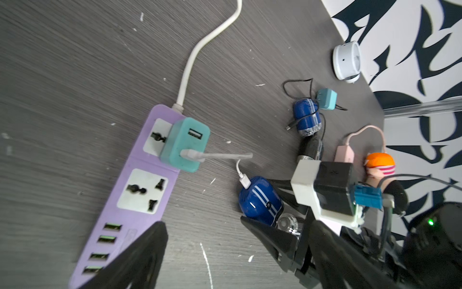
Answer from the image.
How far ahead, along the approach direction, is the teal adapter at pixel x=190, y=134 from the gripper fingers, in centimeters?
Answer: 5.8 cm
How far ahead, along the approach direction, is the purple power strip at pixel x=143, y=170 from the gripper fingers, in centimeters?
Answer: 6.0 cm
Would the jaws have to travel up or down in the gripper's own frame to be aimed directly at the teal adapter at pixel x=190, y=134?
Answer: Up
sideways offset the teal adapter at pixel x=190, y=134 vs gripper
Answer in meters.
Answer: Left 0.037 m
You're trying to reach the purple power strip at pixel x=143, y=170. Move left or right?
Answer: Left
